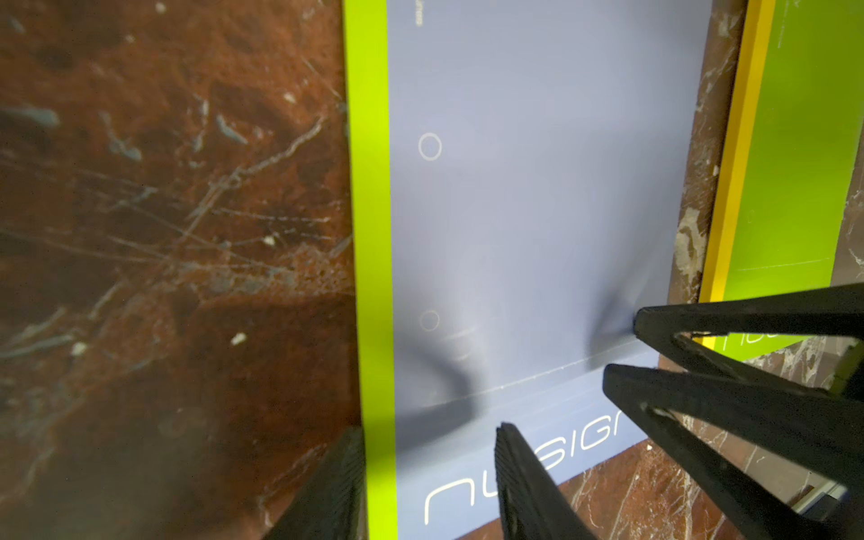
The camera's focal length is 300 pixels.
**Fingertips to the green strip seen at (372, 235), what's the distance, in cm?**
6.2 cm

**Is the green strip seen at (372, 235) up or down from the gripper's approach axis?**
up

